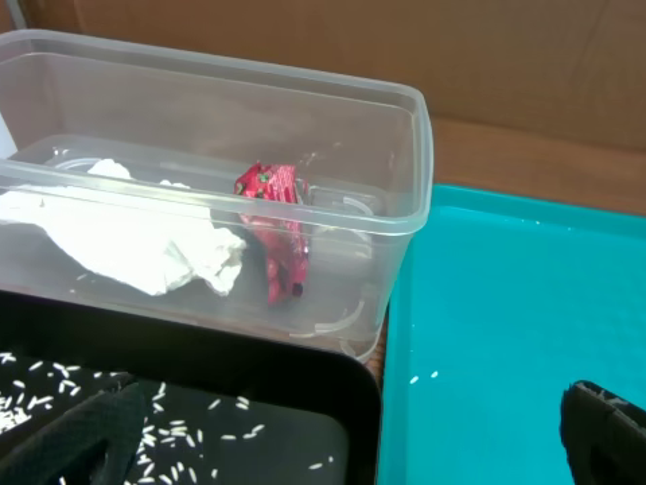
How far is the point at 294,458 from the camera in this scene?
0.21 meters

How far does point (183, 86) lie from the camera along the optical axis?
358 millimetres

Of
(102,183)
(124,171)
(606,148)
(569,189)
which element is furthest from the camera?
(606,148)

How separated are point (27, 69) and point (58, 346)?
0.24m

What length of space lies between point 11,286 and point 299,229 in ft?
0.65

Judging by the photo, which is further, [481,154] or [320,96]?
[481,154]

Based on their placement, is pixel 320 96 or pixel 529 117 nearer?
pixel 320 96

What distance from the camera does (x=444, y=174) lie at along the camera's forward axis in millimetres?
446

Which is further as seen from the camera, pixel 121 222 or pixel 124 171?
pixel 124 171

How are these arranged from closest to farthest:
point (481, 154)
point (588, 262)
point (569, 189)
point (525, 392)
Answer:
point (525, 392) → point (588, 262) → point (569, 189) → point (481, 154)

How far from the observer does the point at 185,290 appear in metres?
0.27

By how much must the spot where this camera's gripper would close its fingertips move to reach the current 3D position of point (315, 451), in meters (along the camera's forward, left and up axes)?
(0.120, 0.010, -0.069)

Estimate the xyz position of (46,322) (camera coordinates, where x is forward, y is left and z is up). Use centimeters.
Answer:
(23.6, 14.3, -4.2)

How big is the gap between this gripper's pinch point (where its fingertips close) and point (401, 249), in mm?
120

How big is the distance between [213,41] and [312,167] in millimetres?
309

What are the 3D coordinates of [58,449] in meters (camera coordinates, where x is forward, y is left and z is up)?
(0.071, 0.042, -0.033)

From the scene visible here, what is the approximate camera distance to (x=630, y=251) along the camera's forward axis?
1.185 feet

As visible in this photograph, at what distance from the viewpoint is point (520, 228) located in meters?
0.37

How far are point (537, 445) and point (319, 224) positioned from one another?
16.6 cm

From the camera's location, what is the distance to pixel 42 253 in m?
0.28

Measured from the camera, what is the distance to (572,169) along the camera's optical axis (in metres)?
0.48

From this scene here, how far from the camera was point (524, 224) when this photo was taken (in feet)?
1.25

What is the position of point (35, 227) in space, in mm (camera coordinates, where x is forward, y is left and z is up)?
(269, 169, 9)

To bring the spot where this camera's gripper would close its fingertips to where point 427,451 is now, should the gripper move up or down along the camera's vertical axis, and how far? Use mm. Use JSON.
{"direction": "down", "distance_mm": 72}

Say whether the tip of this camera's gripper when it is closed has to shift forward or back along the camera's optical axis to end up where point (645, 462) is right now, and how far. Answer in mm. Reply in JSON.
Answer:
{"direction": "back", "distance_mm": 29}

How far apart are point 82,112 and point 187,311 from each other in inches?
9.10

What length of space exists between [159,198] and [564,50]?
49.5 centimetres
